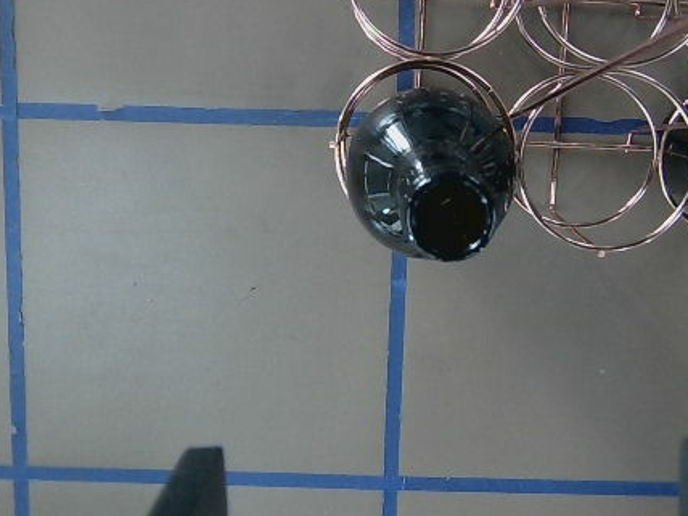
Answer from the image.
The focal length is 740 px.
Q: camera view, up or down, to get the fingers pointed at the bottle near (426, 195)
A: Up.
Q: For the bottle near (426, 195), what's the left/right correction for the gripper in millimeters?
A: 3 millimeters to the left.
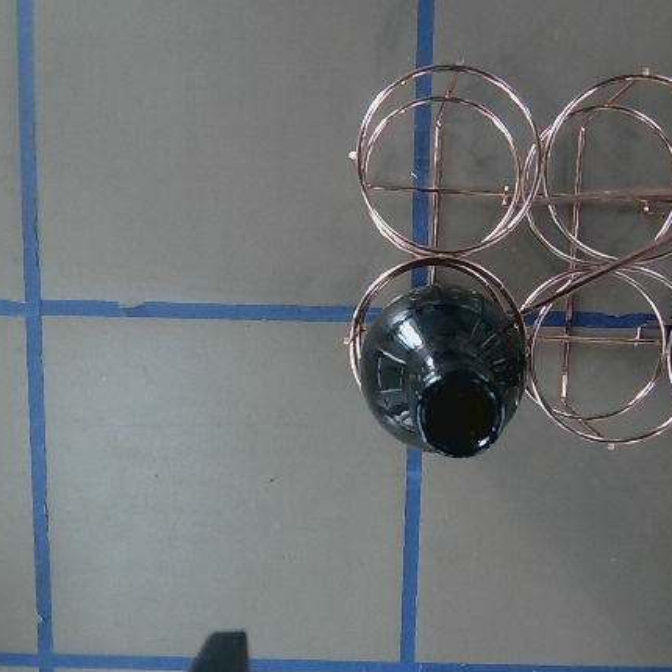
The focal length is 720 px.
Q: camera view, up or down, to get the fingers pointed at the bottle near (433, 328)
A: Up.
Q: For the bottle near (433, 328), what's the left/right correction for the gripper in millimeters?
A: 4 millimeters to the left.
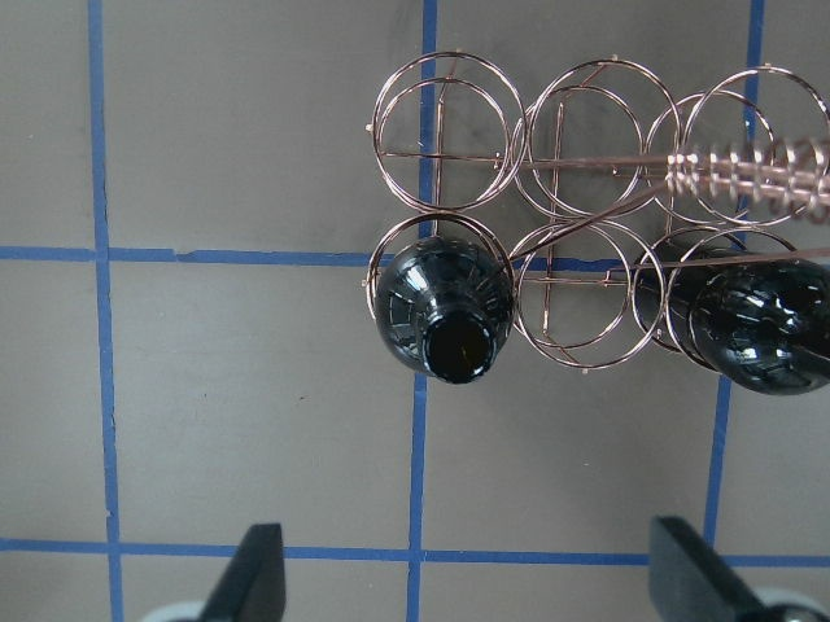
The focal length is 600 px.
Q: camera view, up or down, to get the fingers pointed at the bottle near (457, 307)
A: Up.
